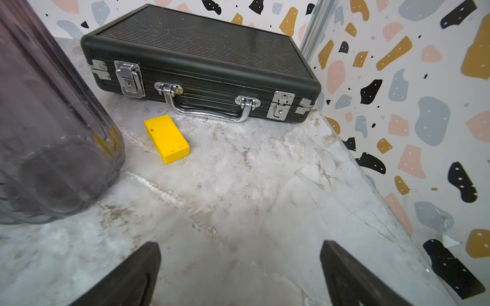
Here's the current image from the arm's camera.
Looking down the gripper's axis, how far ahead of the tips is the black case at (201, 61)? About 16.8cm
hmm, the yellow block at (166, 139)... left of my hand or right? Left
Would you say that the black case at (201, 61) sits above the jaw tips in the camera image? Yes
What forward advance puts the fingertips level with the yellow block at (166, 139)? About 11.6cm
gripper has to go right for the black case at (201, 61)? No
